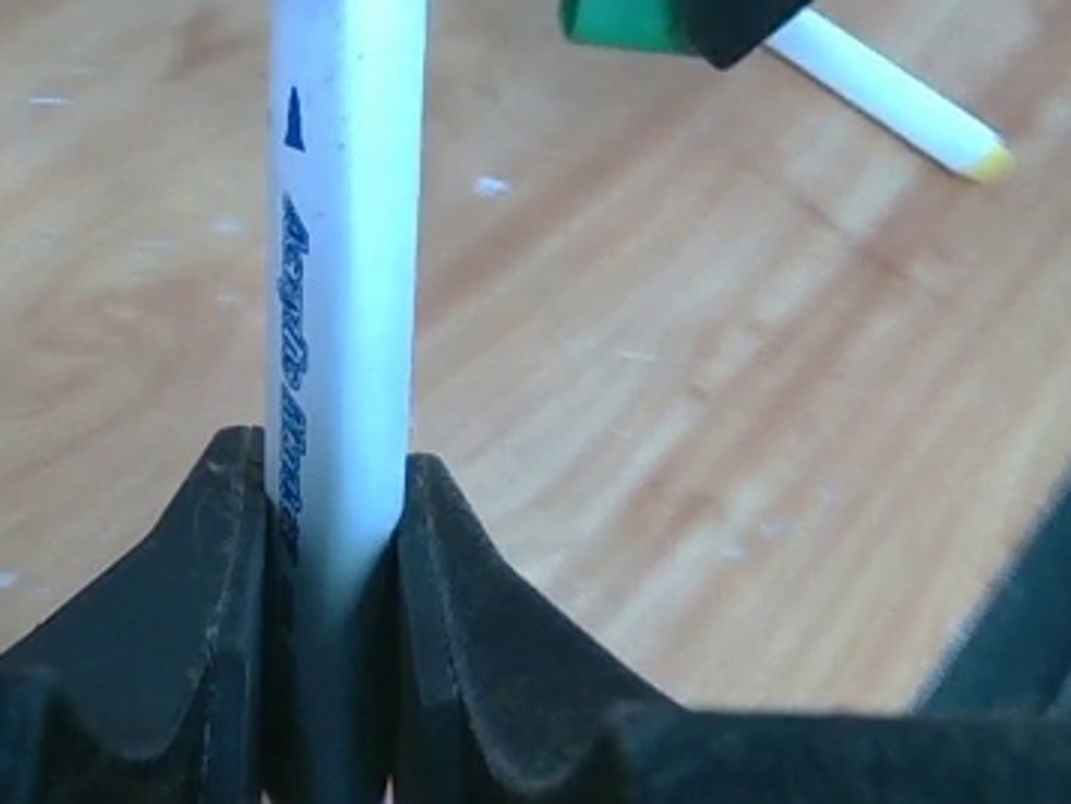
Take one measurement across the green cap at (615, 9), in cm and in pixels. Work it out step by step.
Physical span ≈ 2.0 cm
Edges: (561, 3), (678, 16)
Span in the image = √((678 − 561)² + (16 − 3)²) = 118 px
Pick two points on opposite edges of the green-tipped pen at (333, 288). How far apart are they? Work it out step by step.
Physical span ≈ 1.2 cm
Edges: (270, 288), (414, 290)
Span in the image = √((414 − 270)² + (290 − 288)²) = 144 px
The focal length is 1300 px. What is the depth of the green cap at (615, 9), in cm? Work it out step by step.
Depth = focal length × physical span ÷ span in the image = 1300 × 2.0 ÷ 118 = 22.0 cm
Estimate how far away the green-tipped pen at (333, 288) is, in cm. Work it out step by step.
Depth = focal length × physical span ÷ span in the image = 1300 × 1.2 ÷ 144 = 10.8 cm
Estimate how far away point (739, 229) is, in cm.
29.9
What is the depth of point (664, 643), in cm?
25.1
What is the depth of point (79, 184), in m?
0.26
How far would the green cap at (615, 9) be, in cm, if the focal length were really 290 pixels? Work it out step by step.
Depth = focal length × physical span ÷ span in the image = 290 × 2.0 ÷ 118 = 4.9 cm
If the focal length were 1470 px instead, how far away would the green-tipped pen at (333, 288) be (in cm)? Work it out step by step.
Depth = focal length × physical span ÷ span in the image = 1470 × 1.2 ÷ 144 = 12.2 cm
